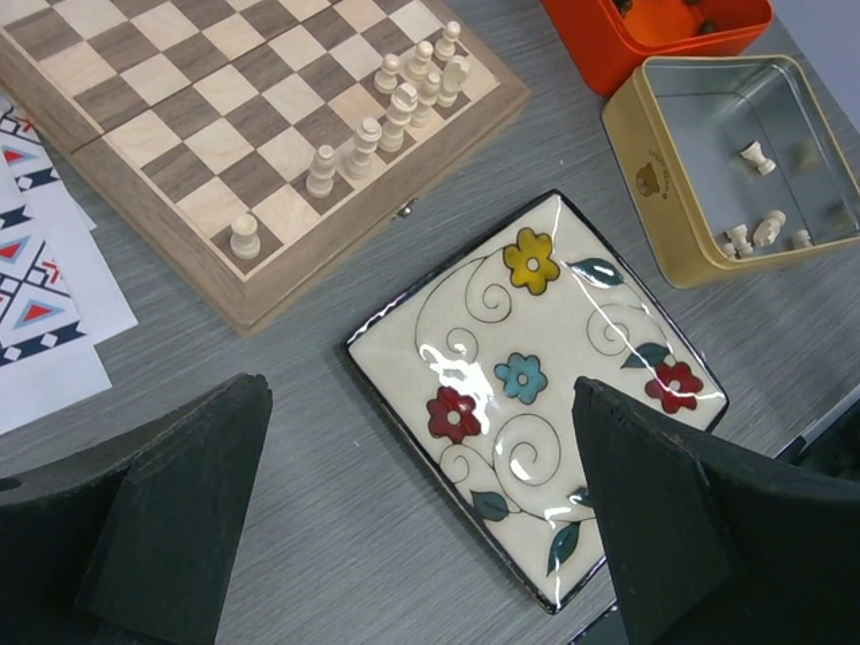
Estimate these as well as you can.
1. If we only count the gripper's forward direction, how far is the floral plate at (x=476, y=355) from the fingertips?
(A) 6.2 centimetres
(B) 12.8 centimetres
(B) 12.8 centimetres
2. The orange tray at (x=608, y=43) sideways from the fingers: how far?
(A) 15.3 centimetres to the left
(B) 15.3 centimetres to the right
(B) 15.3 centimetres to the right
3. Relative to my gripper, is the floral plate at (x=476, y=355) on the left or the right?
(A) left
(B) right
(B) right
4. Does the board at (x=192, y=108) sit on the left-hand side of the gripper in this picture?
(A) Yes
(B) No
(A) Yes
5. In the approach direction, what's the distance between the fingertips and the orange tray at (x=608, y=43)?
(A) 37.3 centimetres
(B) 68.7 centimetres
(C) 20.3 centimetres
(A) 37.3 centimetres
